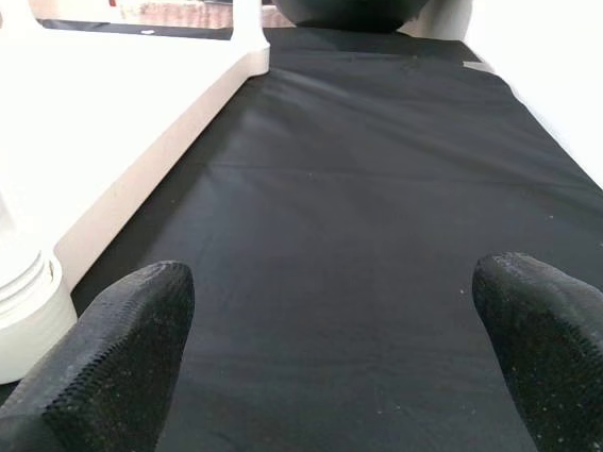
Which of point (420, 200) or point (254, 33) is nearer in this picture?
point (420, 200)

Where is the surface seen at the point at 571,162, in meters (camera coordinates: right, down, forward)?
(0.298, -0.070, 0.475)

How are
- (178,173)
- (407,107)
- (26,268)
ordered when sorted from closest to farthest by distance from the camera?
(26,268) → (178,173) → (407,107)

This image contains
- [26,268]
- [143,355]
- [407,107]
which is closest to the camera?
[143,355]

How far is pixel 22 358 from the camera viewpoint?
211 mm

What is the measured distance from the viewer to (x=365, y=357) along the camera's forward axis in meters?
0.25

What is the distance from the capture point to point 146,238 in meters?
0.33

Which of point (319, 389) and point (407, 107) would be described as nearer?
point (319, 389)

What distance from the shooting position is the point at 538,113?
22.35 inches

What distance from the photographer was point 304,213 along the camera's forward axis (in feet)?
1.21

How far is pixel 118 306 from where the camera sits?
0.244 ft

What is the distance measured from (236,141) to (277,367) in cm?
30.5

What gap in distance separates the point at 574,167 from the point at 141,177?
0.44m

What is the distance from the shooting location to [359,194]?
40.0cm

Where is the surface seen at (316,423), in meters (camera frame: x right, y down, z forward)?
(0.007, 0.098, 0.213)

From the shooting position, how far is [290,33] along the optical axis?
0.97 metres

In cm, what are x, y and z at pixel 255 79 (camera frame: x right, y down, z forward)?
(-7.2, -23.1, 67.6)

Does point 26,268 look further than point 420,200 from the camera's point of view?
No

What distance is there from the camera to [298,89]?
0.64m

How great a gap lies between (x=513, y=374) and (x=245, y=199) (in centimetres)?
31.6

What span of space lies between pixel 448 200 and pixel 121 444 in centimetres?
37.6

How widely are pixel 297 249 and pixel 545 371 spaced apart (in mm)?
257

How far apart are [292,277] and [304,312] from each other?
0.03 meters
